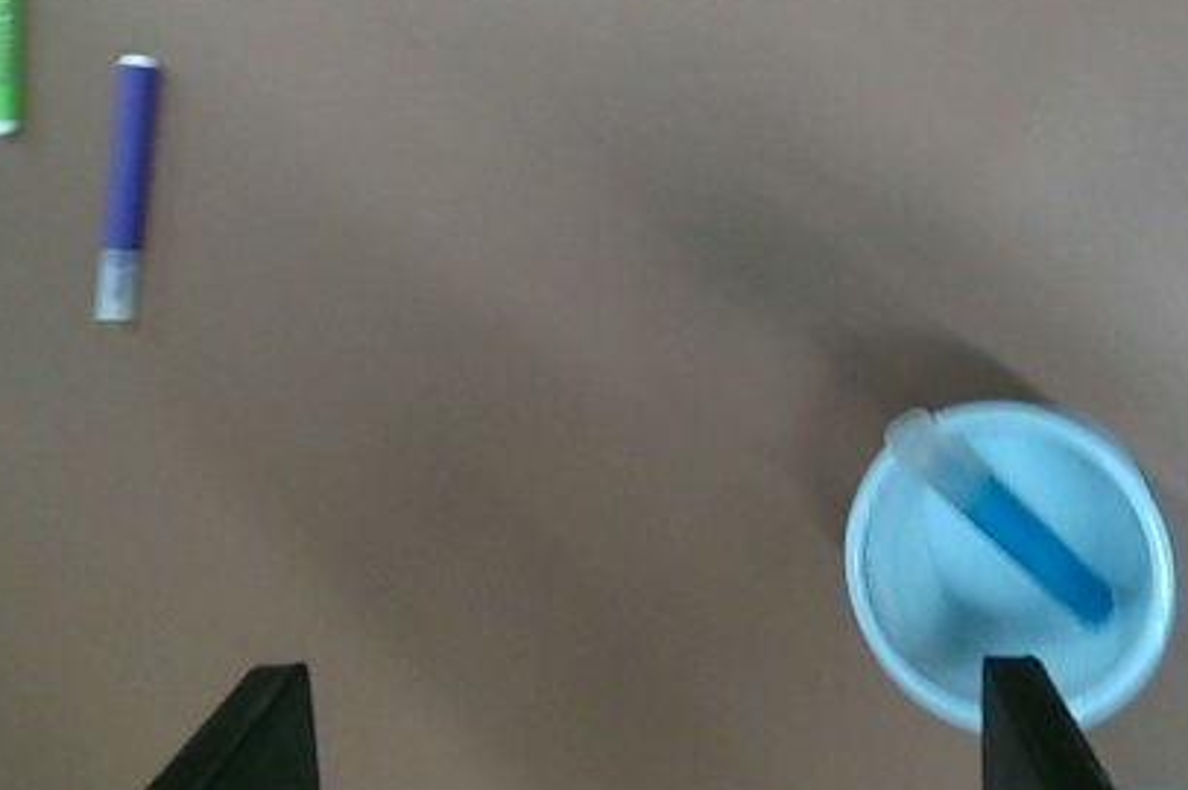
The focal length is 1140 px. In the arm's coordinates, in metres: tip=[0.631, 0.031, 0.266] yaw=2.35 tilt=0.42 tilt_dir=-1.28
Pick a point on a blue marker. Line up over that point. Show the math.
Blue marker: pixel (940, 457)
Going straight down, the gripper lands at: (960, 479)
Offset right in the picture ≈ 0.011 m
Offset up in the picture ≈ 0.016 m
Picture right, in the arm's axes = (cos(yaw), sin(yaw)) = (cos(2.35), sin(2.35)) = (-0.703, 0.711)
Picture up, in the arm's axes = (-sin(yaw), cos(yaw)) = (-0.711, -0.703)
Move = offset right × picture right + offset up × picture up = 0.011 × (-0.703, 0.711) + 0.016 × (-0.711, -0.703) = (-0.019, -0.003) m
Goal = tip + move = (0.631, 0.031) + (-0.019, -0.003) = (0.612, 0.028) m
Length of the move = √((-0.019)² + (-0.003)²) = 0.019 m
Lined up to begin with (within 0.02 m)? 0.019 < 0.02, so yes
